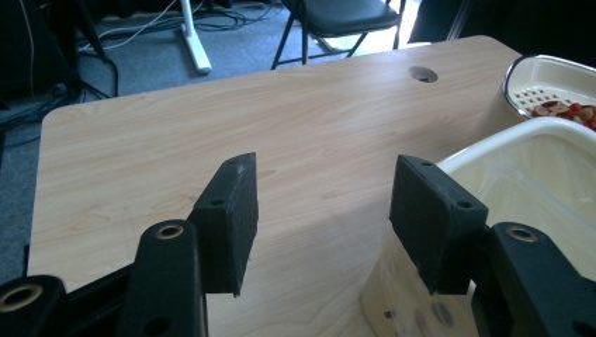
**how far away is the spot at pixel (378, 21) from the camera in this shot
Use centimetres. Roughly is fine.**
108 centimeters

**How far do you reckon the spot at pixel (142, 198) is from the spot at pixel (106, 63), in centimetres? Roughly is fine.**
140 centimeters

**Ranking the spot at pixel (106, 63) and the spot at pixel (374, 320) by distance from the camera, which comes out farther?**
The spot at pixel (106, 63)

**Compare the depth of the spot at pixel (215, 143) and the spot at pixel (142, 198); which is closer to the camera?**
The spot at pixel (142, 198)

**What's the z-distance of the spot at pixel (85, 122) from the camera, in centimetres? Roughly is fine.**
38 centimeters

**So how far away from us is the spot at pixel (62, 41) in this picture, in centimetres? Roughly is fine.**
136 centimeters

